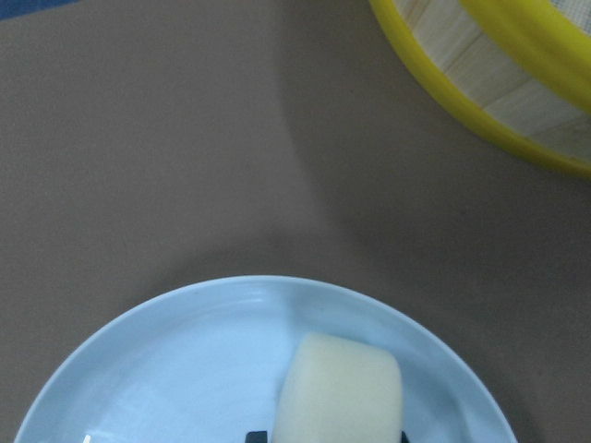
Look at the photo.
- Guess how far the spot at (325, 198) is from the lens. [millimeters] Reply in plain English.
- Measured from the camera, the spot at (325, 198) is 166 millimeters away.
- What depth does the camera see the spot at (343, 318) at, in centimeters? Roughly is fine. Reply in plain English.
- Looking through the camera, the spot at (343, 318) is about 15 centimeters away.
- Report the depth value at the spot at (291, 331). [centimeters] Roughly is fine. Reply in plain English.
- The depth of the spot at (291, 331) is 16 centimeters.
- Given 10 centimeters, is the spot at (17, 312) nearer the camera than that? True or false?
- False
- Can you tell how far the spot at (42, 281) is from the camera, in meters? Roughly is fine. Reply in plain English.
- The spot at (42, 281) has a depth from the camera of 0.17 meters.
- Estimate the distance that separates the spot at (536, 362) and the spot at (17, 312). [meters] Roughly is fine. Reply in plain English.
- As the crow flies, the spot at (536, 362) to the spot at (17, 312) is 0.20 meters.
